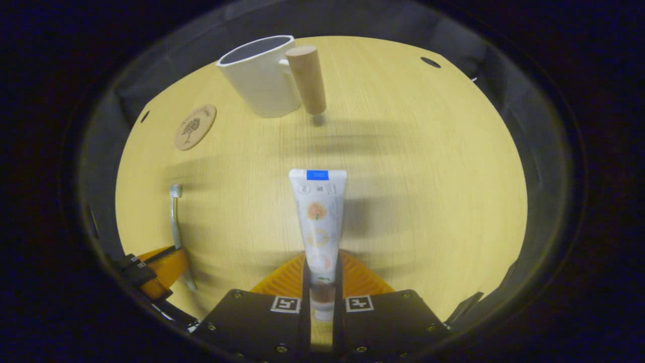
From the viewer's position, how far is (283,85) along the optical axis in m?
0.118

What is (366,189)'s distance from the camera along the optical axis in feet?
0.479

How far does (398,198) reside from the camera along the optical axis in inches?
5.63

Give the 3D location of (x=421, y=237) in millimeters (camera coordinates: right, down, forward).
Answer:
(100, 44, 136)

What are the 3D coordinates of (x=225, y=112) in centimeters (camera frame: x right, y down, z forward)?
(-12.9, -13.3, 17.5)

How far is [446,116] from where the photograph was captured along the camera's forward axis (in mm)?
157

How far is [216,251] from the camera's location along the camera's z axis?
0.145m

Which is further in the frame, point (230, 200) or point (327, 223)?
point (230, 200)

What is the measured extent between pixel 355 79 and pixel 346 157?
145mm

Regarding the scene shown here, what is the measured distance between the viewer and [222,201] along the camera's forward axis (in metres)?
0.153

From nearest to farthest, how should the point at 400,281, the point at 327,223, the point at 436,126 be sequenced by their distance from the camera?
the point at 327,223 < the point at 400,281 < the point at 436,126

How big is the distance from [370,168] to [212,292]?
0.242 meters

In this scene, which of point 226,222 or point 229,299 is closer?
point 229,299

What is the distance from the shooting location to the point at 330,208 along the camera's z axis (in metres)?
0.101

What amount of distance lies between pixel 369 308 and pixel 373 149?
0.491 ft

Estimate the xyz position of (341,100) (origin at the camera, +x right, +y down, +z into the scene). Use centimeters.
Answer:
(2.8, -13.1, 16.5)

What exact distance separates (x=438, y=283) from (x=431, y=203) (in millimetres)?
105

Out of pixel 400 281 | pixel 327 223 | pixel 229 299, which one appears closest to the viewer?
pixel 229 299

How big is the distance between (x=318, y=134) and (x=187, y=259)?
230 millimetres

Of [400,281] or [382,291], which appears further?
[400,281]

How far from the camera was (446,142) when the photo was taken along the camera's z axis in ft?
0.492

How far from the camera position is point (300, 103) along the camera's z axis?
0.159m

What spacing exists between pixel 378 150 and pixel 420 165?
4.9cm
